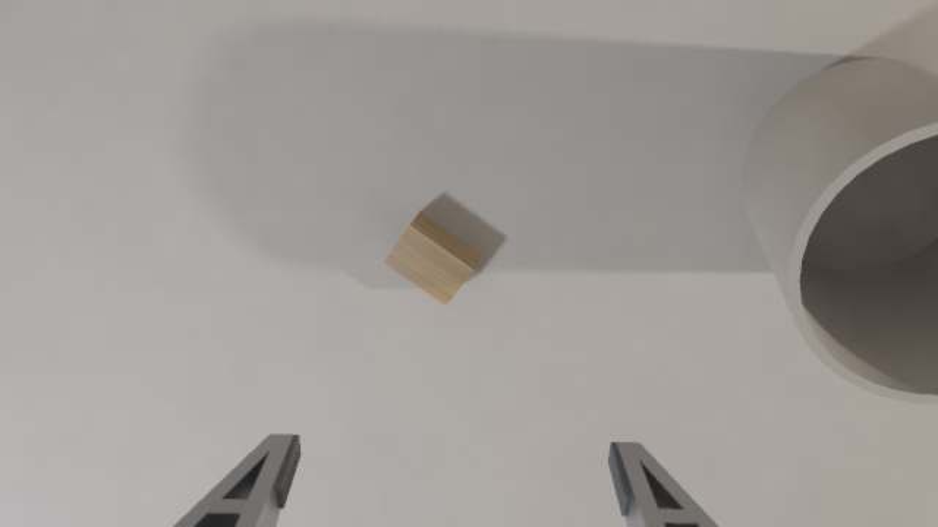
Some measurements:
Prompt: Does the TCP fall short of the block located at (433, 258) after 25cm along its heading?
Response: no

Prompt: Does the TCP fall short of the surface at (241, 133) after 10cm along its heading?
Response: yes

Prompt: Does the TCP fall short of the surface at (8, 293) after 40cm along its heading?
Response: no

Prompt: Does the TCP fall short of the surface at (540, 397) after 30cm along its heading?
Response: no

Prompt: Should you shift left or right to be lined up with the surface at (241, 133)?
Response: left

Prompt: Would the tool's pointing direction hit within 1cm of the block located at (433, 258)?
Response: no

